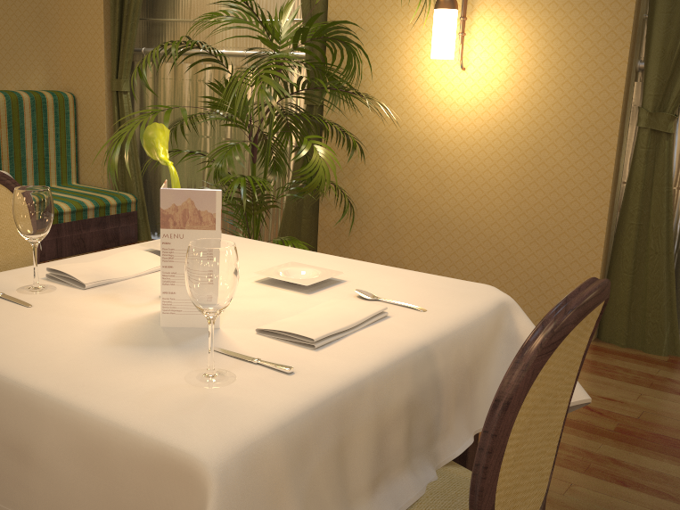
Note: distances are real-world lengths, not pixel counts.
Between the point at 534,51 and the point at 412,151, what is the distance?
820 mm

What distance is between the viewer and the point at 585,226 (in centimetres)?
388

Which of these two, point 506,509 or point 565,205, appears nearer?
point 506,509

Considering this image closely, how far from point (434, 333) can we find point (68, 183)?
15.6 ft

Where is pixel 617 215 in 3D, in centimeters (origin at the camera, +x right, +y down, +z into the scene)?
(136, -19, 396)

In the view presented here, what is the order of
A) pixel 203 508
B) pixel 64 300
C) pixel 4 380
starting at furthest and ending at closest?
pixel 64 300
pixel 4 380
pixel 203 508

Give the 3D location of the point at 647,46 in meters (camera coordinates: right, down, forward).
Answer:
(1.39, -0.94, 3.65)

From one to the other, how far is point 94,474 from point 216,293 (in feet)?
1.07

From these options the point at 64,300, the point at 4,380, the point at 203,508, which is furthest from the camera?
the point at 64,300

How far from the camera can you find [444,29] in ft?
12.3

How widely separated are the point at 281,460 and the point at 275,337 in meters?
0.38

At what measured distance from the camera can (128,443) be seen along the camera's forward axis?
3.65 feet

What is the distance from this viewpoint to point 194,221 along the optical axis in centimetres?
149

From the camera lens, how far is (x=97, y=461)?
1152 millimetres

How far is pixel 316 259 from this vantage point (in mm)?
2138

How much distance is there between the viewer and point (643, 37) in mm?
3805

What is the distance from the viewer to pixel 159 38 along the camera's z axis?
549cm

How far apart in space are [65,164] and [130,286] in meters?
4.26

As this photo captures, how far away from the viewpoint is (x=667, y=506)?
246 cm

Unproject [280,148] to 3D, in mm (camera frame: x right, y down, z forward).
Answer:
(-354, -629, 4659)

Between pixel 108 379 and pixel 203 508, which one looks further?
pixel 108 379
